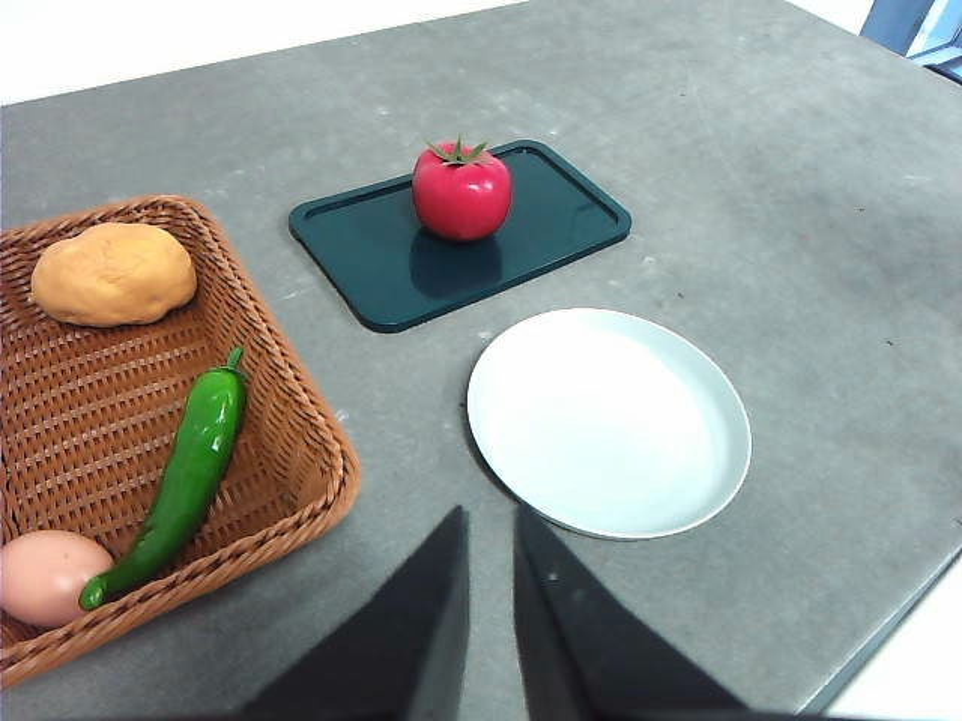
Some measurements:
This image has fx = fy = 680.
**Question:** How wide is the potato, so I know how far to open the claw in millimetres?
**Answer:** Somewhere near 66 mm.

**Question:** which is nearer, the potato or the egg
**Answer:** The egg, I think.

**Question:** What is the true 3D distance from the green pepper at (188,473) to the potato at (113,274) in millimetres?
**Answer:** Around 144 mm.

